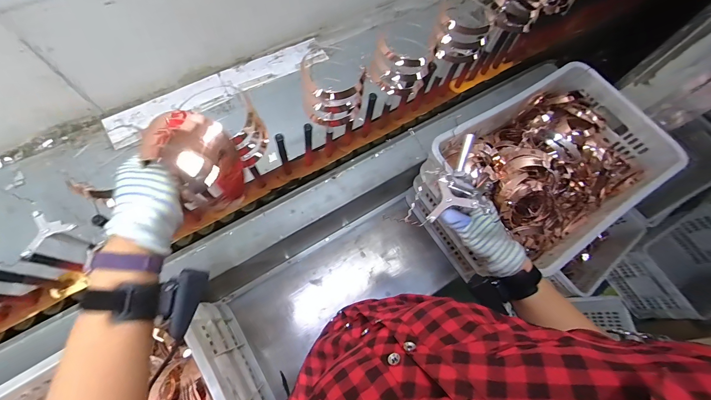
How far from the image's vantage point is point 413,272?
0.823 metres

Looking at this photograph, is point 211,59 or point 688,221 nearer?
point 211,59

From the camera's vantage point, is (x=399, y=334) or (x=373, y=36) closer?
(x=399, y=334)

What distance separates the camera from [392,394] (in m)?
0.264

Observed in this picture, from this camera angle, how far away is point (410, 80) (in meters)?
0.613

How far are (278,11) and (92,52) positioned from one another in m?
0.428

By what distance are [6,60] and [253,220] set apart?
535mm

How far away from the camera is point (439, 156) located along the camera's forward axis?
63.9 centimetres

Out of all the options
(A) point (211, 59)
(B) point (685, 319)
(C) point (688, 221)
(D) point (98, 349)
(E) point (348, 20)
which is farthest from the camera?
(C) point (688, 221)

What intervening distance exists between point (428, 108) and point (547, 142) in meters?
0.305

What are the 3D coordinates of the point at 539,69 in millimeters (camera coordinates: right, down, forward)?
(506, -359, 826)

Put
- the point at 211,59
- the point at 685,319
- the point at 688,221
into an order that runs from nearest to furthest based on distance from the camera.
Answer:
the point at 211,59 < the point at 685,319 < the point at 688,221

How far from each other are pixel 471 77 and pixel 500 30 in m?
0.149

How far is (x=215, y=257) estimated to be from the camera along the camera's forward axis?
0.631 m

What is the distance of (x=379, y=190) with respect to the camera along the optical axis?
0.860 meters

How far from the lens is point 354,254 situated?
831 millimetres

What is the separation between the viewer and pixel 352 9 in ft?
2.886

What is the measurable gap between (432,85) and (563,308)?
0.544 m

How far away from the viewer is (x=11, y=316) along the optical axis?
0.541m

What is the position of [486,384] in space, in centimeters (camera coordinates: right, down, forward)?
(10.4, 14.7, 23.8)

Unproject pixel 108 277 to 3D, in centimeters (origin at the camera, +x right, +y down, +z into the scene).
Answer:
(-23.3, 7.3, 28.3)

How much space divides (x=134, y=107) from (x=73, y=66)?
0.150m

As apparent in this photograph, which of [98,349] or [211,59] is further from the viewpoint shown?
[211,59]
